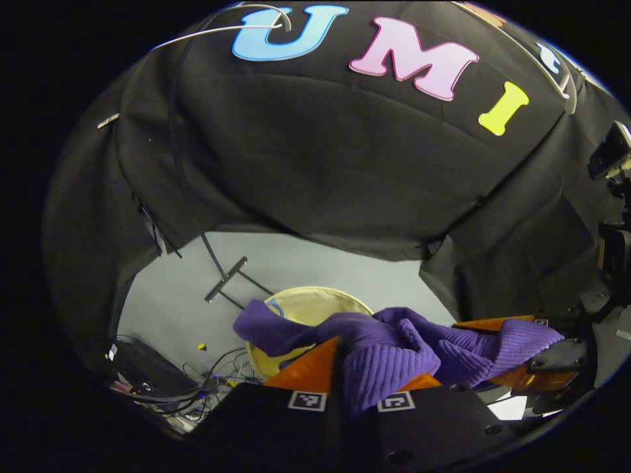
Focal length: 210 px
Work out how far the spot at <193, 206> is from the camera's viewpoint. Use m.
Its depth is about 0.838 m.
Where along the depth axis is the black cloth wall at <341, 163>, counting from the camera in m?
I'd estimate 0.671 m.
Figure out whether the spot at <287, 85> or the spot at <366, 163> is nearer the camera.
The spot at <287, 85>, it seems.
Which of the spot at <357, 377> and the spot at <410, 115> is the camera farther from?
I'd go with the spot at <410, 115>.
